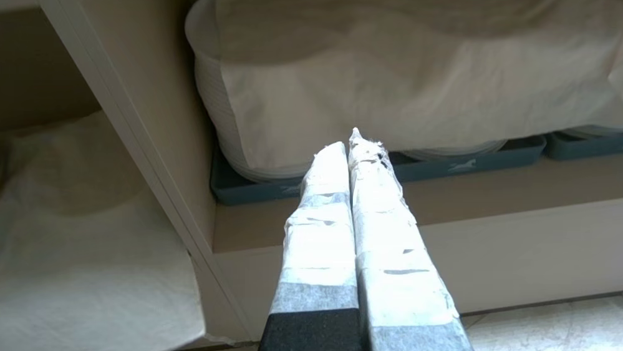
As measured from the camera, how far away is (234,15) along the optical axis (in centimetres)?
45.7

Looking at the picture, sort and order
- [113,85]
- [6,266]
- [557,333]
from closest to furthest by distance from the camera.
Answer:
[113,85], [6,266], [557,333]

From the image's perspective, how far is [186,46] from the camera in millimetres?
530

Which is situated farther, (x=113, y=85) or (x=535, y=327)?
(x=535, y=327)

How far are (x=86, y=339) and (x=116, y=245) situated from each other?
0.150 meters

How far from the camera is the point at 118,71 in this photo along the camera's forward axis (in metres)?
0.355

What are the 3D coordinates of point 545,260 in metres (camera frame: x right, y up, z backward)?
(0.367, -0.132, -0.626)

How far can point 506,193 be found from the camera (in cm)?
56.1

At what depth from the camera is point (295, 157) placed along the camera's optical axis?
1.801ft

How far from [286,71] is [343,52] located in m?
0.066

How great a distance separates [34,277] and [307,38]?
1.578ft

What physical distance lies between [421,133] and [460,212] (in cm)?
12.6

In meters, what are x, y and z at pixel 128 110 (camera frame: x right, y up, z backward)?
(-0.172, 0.062, -0.381)

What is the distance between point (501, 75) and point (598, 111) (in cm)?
16.4

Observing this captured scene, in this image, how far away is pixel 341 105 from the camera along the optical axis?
1.569ft

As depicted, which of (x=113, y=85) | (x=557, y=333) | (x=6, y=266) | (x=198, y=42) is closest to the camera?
(x=113, y=85)

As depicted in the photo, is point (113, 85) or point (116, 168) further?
point (116, 168)

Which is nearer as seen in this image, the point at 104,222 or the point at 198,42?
the point at 198,42

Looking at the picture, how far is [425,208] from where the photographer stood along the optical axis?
0.561m

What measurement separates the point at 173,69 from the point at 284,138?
0.158 metres

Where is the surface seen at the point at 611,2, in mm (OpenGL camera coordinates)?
(323, 186, -426)

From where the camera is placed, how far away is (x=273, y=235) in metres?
0.565

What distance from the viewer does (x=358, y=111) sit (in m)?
0.483
